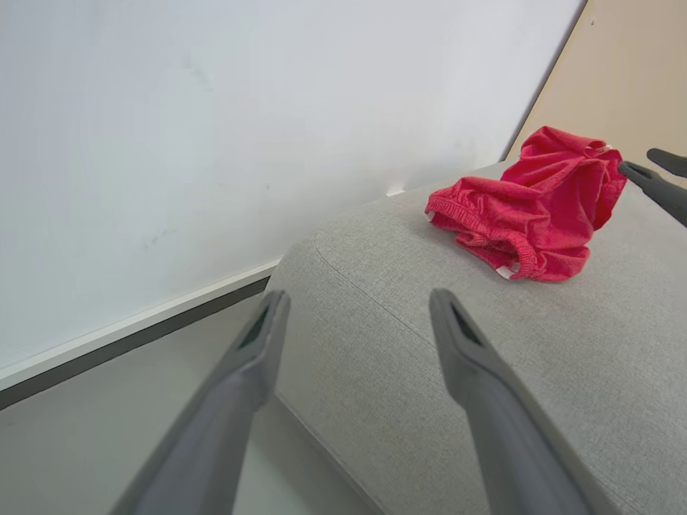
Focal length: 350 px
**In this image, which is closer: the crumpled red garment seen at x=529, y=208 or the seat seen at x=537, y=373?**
seat

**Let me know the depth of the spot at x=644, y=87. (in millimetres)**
1041

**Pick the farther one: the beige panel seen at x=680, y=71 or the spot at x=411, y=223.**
beige panel seen at x=680, y=71

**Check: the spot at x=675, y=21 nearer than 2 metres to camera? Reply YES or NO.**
YES.

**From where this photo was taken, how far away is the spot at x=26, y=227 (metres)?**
0.39

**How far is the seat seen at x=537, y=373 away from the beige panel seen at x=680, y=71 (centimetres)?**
124

